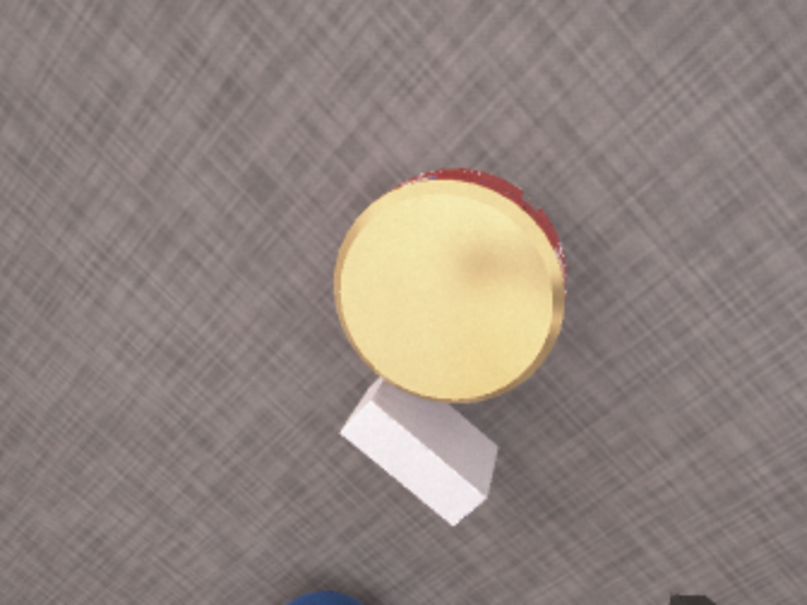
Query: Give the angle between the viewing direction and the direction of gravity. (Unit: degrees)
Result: 24
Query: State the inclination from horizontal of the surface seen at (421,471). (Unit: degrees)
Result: 0
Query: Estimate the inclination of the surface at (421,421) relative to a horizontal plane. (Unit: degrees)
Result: 90
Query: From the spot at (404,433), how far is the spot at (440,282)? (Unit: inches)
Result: 2.4
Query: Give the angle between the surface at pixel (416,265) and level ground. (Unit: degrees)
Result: 0
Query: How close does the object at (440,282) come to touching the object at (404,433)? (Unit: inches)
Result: 0.2
